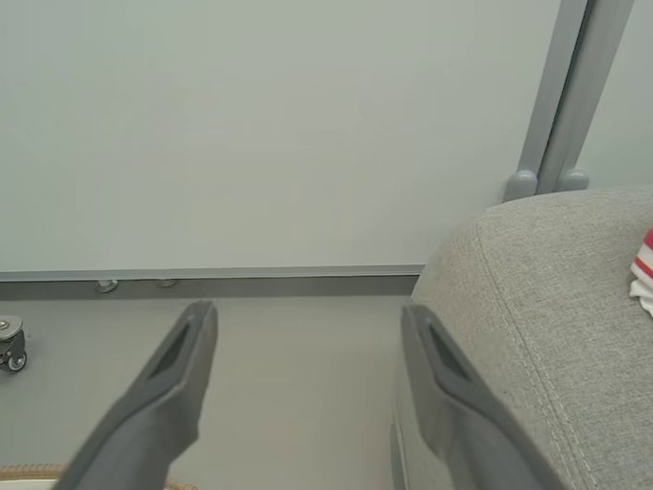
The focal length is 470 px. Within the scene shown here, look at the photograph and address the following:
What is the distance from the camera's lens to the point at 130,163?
2.063 ft

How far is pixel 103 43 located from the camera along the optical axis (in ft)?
1.780

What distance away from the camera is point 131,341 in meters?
0.707

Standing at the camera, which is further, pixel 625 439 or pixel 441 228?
pixel 441 228

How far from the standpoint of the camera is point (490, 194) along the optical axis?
680 mm

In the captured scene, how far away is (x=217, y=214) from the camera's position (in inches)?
26.77

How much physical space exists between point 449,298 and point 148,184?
470 mm

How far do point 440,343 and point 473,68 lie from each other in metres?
0.561

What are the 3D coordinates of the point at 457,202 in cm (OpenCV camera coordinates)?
(18.6, -5.9, 68.6)

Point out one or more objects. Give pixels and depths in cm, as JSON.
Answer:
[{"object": "grey seat", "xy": [586, 403], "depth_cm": 23.3}]

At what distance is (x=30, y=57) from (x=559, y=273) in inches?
24.04

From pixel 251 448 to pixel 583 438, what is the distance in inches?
17.00

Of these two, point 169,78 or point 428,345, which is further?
point 169,78

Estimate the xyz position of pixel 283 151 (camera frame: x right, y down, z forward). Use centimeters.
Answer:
(-5.8, -12.5, 63.0)

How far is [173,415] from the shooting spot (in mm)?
79

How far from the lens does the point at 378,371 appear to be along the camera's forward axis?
0.664 metres

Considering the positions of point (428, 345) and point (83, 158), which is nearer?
point (428, 345)

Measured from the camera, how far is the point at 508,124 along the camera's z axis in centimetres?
62.4
